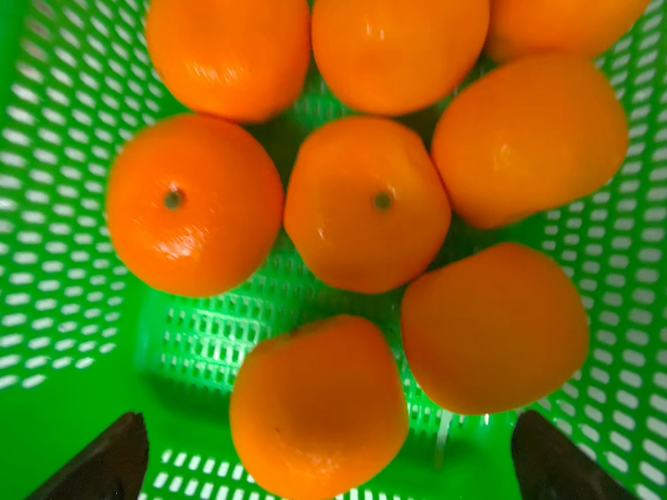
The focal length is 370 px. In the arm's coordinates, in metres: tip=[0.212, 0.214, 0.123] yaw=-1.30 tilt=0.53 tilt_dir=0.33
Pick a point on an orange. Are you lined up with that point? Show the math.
Orange: pixel (319, 424)
Spot straight below the gripper: (336, 368)
Gap right in the picture ≈ -0.006 m
Gap up in the picture ≈ -0.017 m
Picture right, in the arm's axes = (cos(yaw), sin(yaw)) = (cos(-1.30), sin(-1.30)) = (0.267, -0.964)
Picture up, in the arm's axes = (-sin(yaw), cos(yaw)) = (0.964, 0.267)
Move = gap right · picture right + gap up · picture up = -0.006 · (0.267, -0.964) + (-0.017) · (0.964, 0.267) = (-0.018, 0.001) m
Target = tip + move = (0.212, 0.214) + (-0.018, 0.001) = (0.194, 0.215) m
Distance to move = √((-0.018)² + 0.001²) = 0.018 m
Lined up (within 0.02 m)? 0.018 < 0.02, so yes
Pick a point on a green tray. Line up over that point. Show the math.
Green tray: pixel (20, 341)
Spot straight below the gripper: (336, 368)
Gap right in the picture ≈ -0.121 m
Gap up in the picture ≈ 0.010 m
Picture right, in the arm's axes = (cos(yaw), sin(yaw)) = (cos(-1.30), sin(-1.30)) = (0.267, -0.964)
Picture up, in the arm's axes = (-sin(yaw), cos(yaw)) = (0.964, 0.267)
Move = gap right · picture right + gap up · picture up = -0.121 · (0.267, -0.964) + 0.010 · (0.964, 0.267) = (-0.023, 0.119) m
Target = tip + move = (0.212, 0.214) + (-0.023, 0.119) = (0.189, 0.333) m
Distance to move = √((-0.023)² + 0.119²) = 0.121 m
Lined up to begin with (within 0.02 m)? 0.121 ≥ 0.02, so no
